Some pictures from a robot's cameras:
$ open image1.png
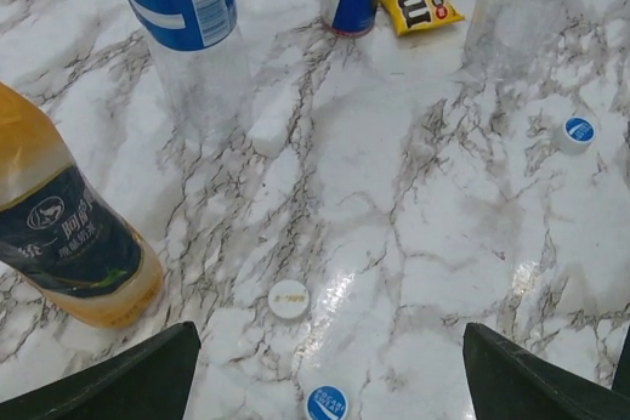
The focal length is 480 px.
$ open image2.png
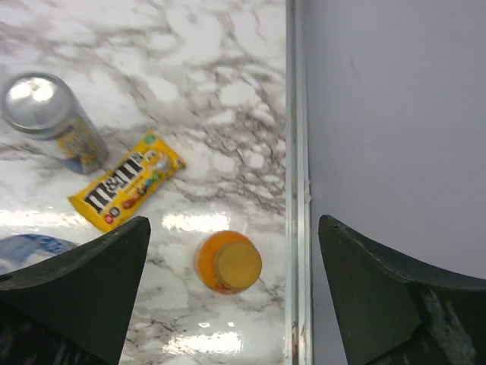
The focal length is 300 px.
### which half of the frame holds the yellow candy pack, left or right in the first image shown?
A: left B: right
B

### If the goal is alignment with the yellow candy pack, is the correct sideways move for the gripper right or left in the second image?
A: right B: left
B

